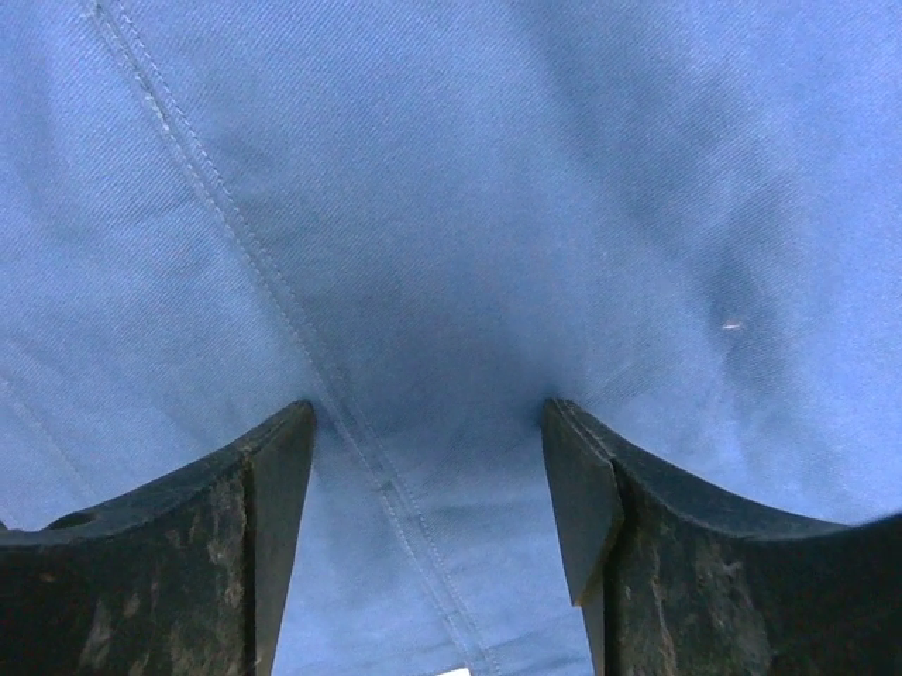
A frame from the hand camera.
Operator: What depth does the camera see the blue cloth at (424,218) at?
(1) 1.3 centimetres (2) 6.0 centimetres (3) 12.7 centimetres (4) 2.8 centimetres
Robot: (3)
